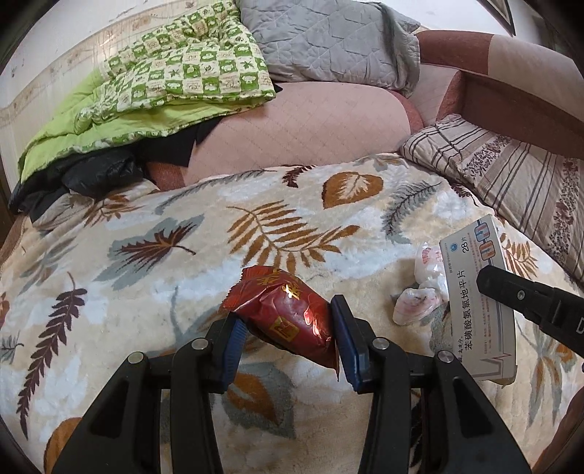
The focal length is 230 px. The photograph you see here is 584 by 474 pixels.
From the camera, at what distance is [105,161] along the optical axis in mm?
309

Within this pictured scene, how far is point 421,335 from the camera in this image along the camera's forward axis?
0.164 metres

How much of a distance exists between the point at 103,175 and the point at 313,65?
0.575m

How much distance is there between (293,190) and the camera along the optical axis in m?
0.368

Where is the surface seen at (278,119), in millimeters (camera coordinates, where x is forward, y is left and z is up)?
(445, 27, 274)

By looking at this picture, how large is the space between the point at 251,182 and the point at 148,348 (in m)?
0.326

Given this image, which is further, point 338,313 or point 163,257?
point 163,257

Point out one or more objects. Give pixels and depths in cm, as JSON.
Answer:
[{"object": "red snack wrapper", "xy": [288, 314], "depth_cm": 9.9}, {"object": "leaf-print blanket", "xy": [146, 226], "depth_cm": 30.0}]

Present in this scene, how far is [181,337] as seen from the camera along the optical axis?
162mm

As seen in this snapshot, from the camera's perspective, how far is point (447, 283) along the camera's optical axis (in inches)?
5.28

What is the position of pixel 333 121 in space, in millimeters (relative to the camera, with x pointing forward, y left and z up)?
(475, -103, 289)

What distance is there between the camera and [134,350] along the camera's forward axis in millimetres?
145

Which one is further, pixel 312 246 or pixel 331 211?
pixel 331 211

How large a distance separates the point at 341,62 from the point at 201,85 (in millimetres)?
417

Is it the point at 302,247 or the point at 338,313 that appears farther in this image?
the point at 302,247

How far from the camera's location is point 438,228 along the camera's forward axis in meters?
0.277

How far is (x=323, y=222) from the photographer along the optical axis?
0.958ft

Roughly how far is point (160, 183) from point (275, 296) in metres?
0.480
